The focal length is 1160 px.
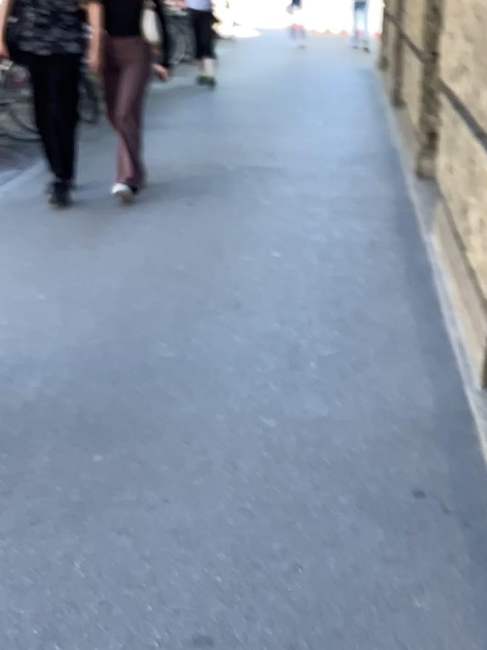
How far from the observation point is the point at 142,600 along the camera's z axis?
2.61 m

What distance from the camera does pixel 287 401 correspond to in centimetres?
375

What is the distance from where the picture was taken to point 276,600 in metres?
2.59

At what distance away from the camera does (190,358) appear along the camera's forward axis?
4158 mm

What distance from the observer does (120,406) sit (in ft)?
12.2

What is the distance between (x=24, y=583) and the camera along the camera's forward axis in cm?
269

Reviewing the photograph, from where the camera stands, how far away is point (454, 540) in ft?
9.26

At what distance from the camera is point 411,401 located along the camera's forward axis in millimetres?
3723
